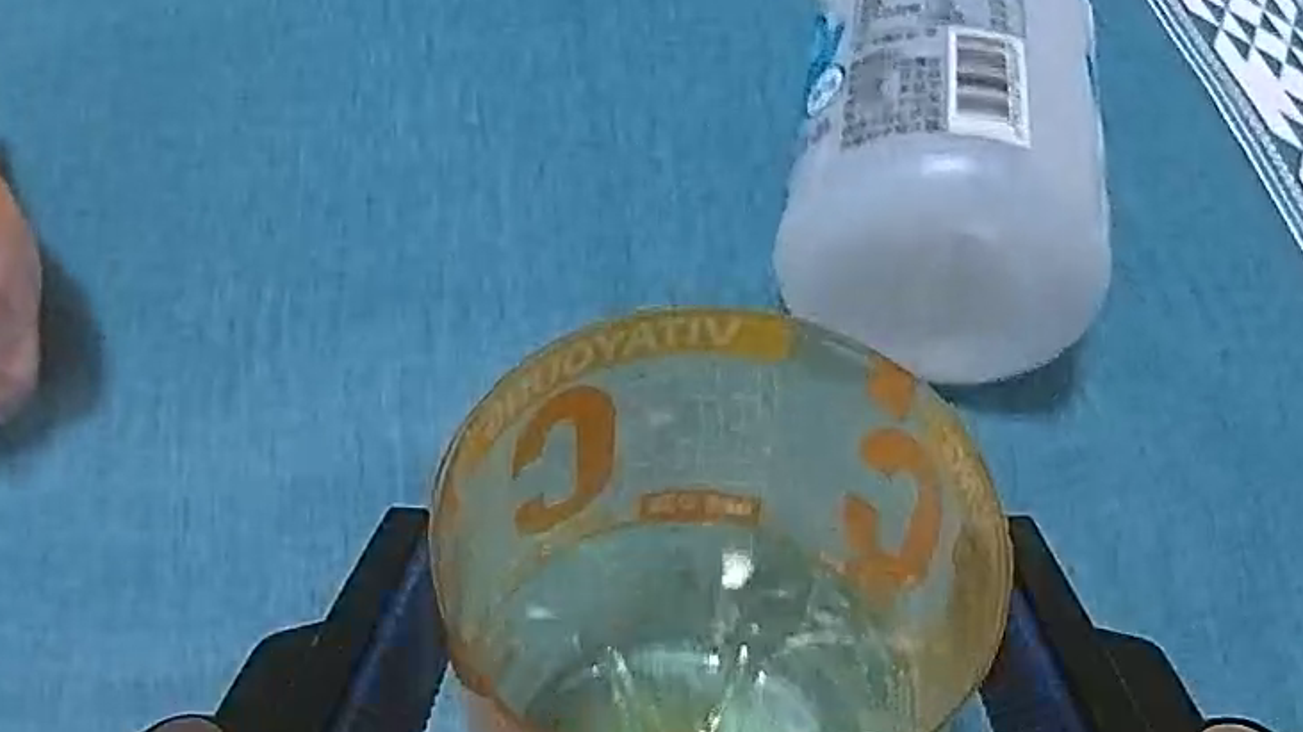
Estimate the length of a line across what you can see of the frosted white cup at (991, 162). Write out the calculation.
Actual size ~ 5.4 cm
Opposite edges: (801, 126), (1108, 185)
Apparent size = sqrt((1108 - 801)**2 + (185 - 126)**2) = 313 px
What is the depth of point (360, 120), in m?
0.242
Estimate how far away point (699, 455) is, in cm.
11.3
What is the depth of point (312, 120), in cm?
24.0
